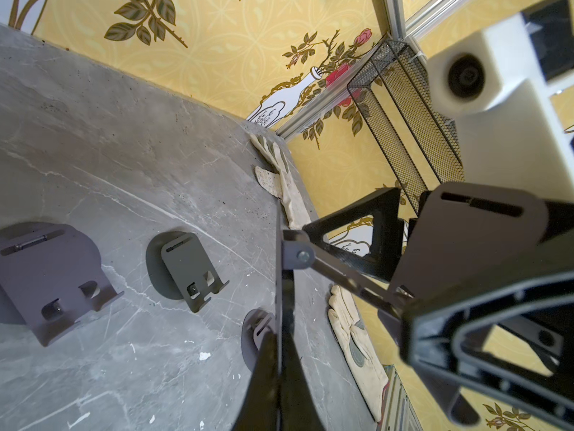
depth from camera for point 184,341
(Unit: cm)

27.0 cm, roughly.

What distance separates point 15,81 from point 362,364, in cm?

Roughly 70.6 cm.

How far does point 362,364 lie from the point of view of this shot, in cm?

Around 55.1 cm.

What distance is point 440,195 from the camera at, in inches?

Its depth is about 4.6 in.

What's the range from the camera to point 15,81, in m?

Estimated at 0.232 m.

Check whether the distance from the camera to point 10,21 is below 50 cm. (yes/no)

yes

